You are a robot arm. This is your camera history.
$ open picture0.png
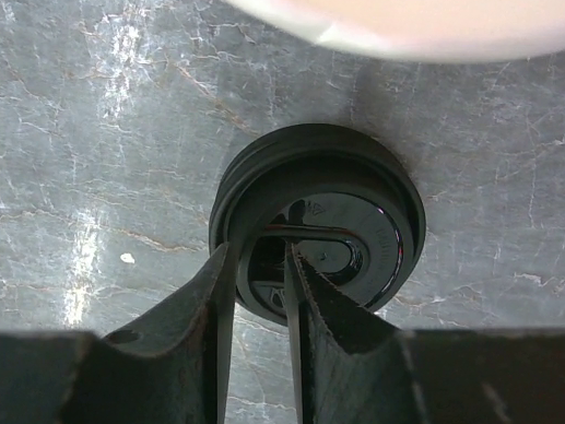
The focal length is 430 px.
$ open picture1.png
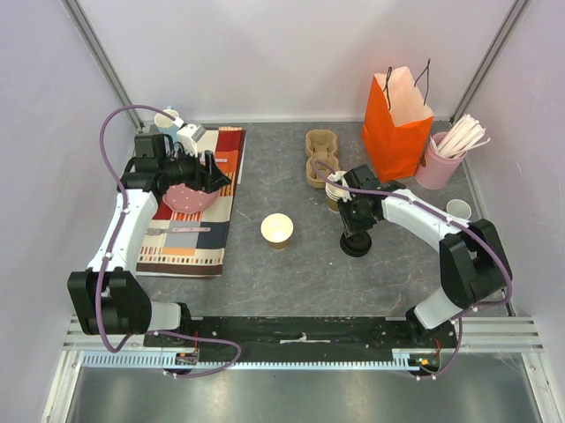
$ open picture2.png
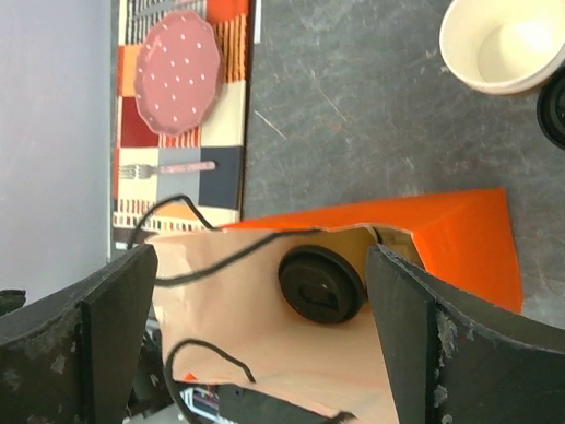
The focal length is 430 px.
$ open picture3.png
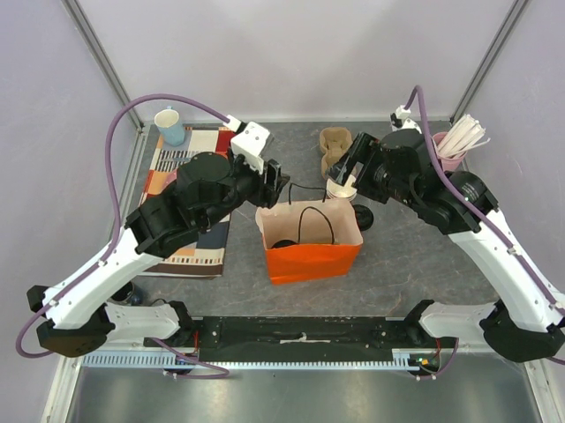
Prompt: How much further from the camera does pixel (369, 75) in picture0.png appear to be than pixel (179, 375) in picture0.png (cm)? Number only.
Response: 9.8

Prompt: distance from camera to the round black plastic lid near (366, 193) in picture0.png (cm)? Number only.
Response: 15.6

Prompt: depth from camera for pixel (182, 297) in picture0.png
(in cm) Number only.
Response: 9.7

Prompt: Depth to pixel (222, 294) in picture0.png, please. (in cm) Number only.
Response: 11.7

